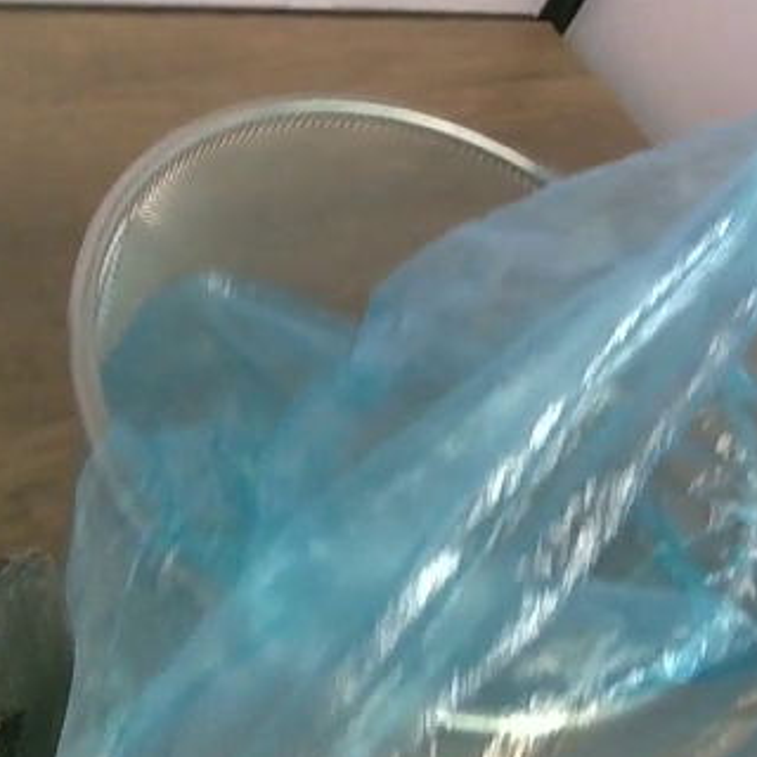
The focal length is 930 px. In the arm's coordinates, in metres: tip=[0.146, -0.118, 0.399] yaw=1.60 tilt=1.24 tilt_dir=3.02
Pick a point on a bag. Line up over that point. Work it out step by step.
Bag: pixel (464, 561)
Where the gripper would land: below the picture
Error right in the picture ≈ 0.044 m
Error up in the picture ≈ 0.055 m
Picture right, in the arm's axes = (cos(yaw), sin(yaw)) = (cos(1.60), sin(1.60)) = (-0.029, 1.000)
Picture up, in the arm's axes = (-sin(yaw), cos(yaw)) = (-1.000, -0.029)
Move = error right * picture right + error up * picture up = 0.044 * (-0.029, 1.000) + 0.055 * (-1.000, -0.029) = (-0.056, 0.042) m
Target = tip + move = (0.146, -0.118) + (-0.056, 0.042) = (0.090, -0.076) m
Length of the move = sqrt((-0.056)^2 + 0.042^2) = 0.070 m
Already lined up (within 0.02 m)? 0.070 >= 0.02, so no
